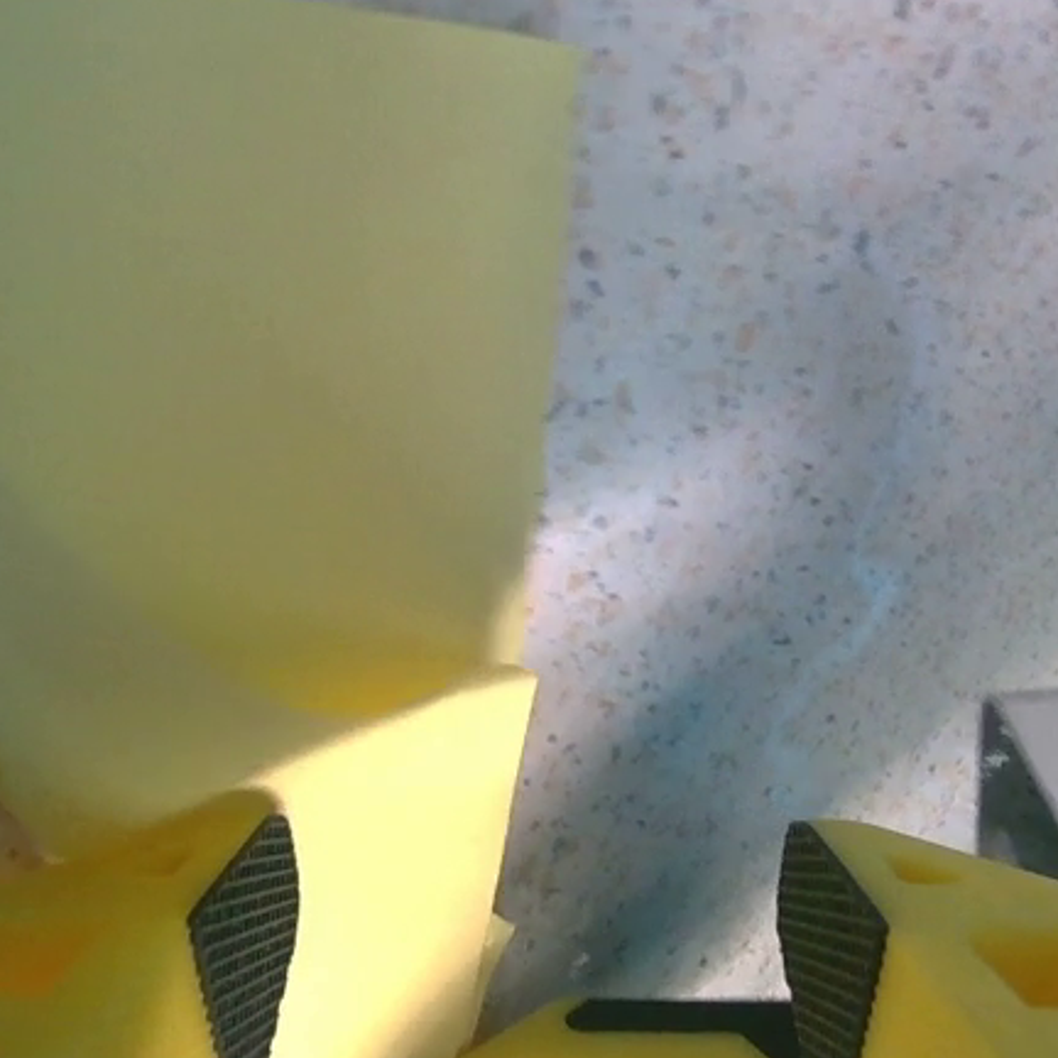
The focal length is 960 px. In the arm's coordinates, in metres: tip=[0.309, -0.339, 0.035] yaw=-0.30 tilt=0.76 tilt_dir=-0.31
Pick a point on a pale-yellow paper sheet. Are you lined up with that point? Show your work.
Pale-yellow paper sheet: at (150, 280)
Where the gripper would land if it went straight down: (405, 751)
Gap right in the picture ~ -0.018 m
Gap up in the picture ~ 0.056 m
Picture right, in the arm's axes = (cos(yaw), sin(yaw)) = (cos(-0.30), sin(-0.30)) = (0.955, -0.296)
Picture up, in the arm's axes = (-sin(yaw), cos(yaw)) = (0.296, 0.955)
Move = gap right * picture right + gap up * picture up = -0.018 * (0.955, -0.296) + 0.056 * (0.296, 0.955) = (-0.001, 0.059) m
New position = tip + move = (0.309, -0.339) + (-0.001, 0.059) = (0.308, -0.280) m
Distance to move = sqrt((-0.001)**2 + 0.059**2) = 0.059 m
Lined up (within 0.02 m)? 0.059 >= 0.02, so no
